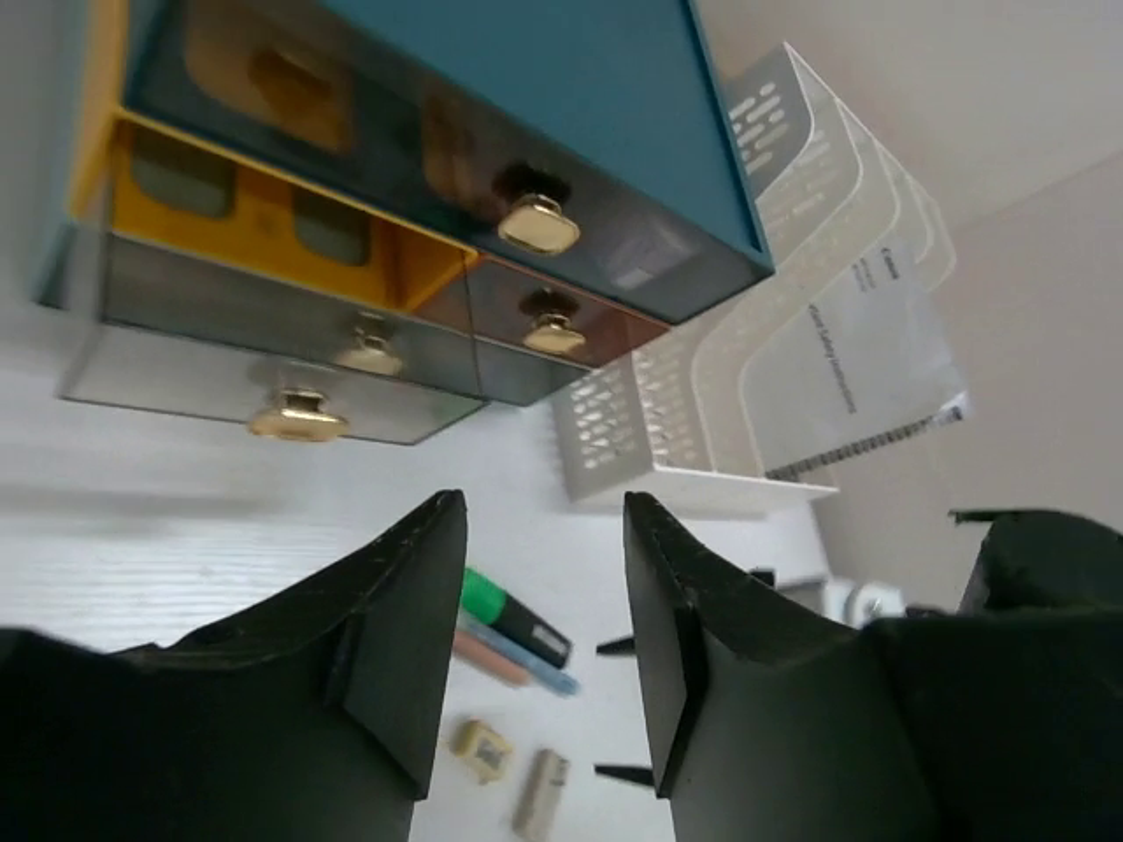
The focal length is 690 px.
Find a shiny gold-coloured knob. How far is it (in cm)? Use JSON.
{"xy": [293, 416], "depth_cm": 27.0}
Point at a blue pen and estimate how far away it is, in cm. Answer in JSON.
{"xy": [551, 676], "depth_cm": 47.7}
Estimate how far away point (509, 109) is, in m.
0.273
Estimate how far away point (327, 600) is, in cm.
8.7
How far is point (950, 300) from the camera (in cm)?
83.5
